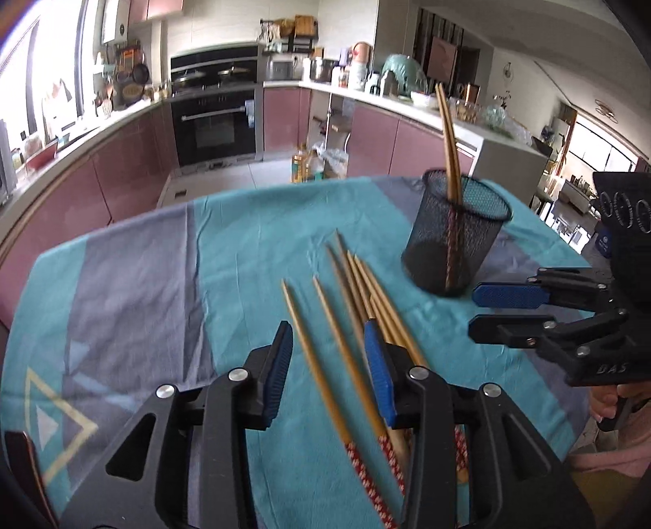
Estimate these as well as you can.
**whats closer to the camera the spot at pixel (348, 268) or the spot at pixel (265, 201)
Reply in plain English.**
Looks like the spot at pixel (348, 268).

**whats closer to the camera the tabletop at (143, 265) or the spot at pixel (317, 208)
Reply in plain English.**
Looks like the tabletop at (143, 265).

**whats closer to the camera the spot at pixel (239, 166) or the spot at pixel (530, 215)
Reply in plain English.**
Looks like the spot at pixel (530, 215).

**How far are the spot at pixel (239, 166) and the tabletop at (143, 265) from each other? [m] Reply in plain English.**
Just about 2.122 meters.

